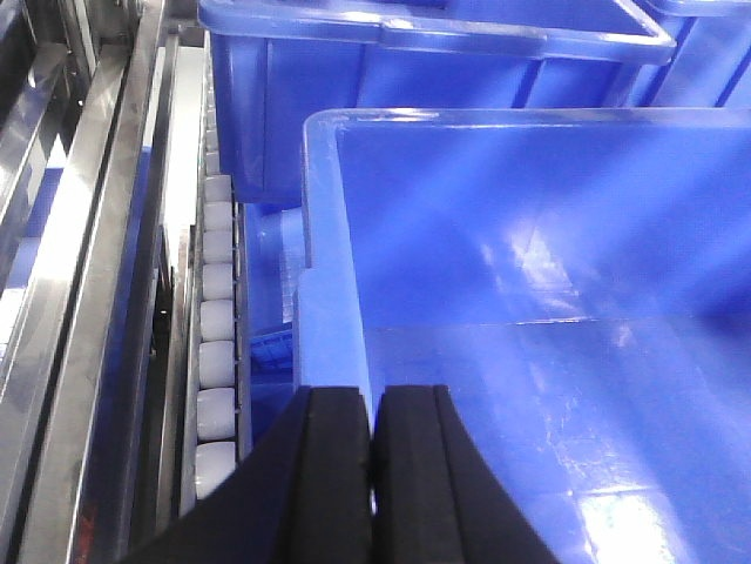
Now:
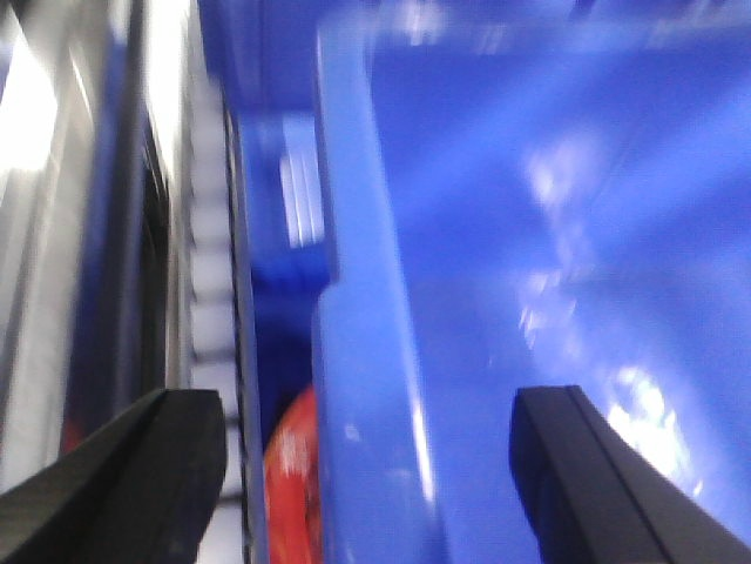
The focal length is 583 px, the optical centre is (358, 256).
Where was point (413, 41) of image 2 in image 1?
[374, 124]
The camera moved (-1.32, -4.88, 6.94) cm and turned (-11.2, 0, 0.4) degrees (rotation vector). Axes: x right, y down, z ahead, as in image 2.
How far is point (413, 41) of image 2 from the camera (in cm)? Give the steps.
Match in image 1: (374, 124)
Lens distortion: small
With the camera's turn undone = (374, 124) rotated by (11.2, 0, -0.4) degrees = (374, -3)
Shift in y = -3 - 41 = -44 px
Pixels from centre = -3 - 256 = -259 px
Depth = (focal length × move down - pixels from centre × move ahead) / shift = (583 × (-4.88) - (-259) × 6.94) / (-44) = (-2845.04 - (-1797.46)) / (-44) = -1047.58 / (-44) = 23.8 cm
